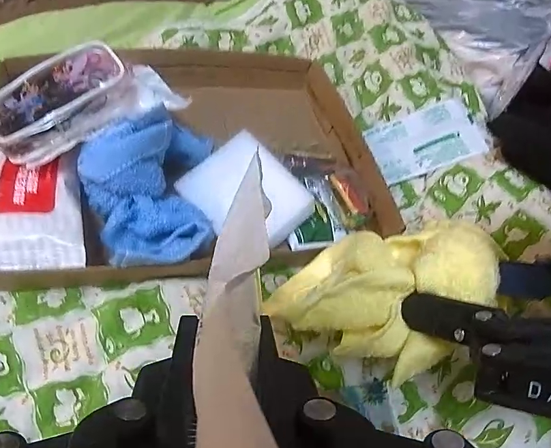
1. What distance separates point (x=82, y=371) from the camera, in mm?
206 millimetres
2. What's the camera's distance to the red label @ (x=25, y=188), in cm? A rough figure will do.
23 centimetres
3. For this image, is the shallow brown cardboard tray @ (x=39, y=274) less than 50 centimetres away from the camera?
Yes
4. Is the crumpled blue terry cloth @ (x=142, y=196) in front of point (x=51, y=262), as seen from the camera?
No
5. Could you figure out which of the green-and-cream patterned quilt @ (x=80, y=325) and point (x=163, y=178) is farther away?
Point (x=163, y=178)
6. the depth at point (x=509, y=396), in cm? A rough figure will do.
12 centimetres
